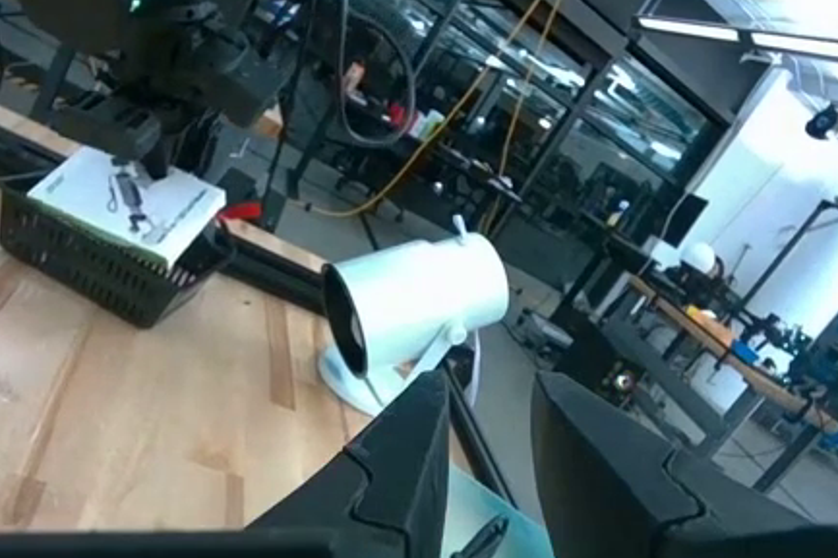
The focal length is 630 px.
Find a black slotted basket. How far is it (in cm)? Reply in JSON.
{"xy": [142, 289], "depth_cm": 48.2}
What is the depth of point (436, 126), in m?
4.13
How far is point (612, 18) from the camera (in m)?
4.17
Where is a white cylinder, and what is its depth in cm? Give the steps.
Position in the image: (420, 287)
Endpoints: (331, 324), (503, 270)
Size in pixels = sqrt((503 - 331)^2 + (324 - 270)^2) = 180 px
Physical size: about 17.0 cm
Depth = focal length * physical size / size in pixels = 630 * 17.0 / 180 = 59.5 cm
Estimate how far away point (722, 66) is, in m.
4.41
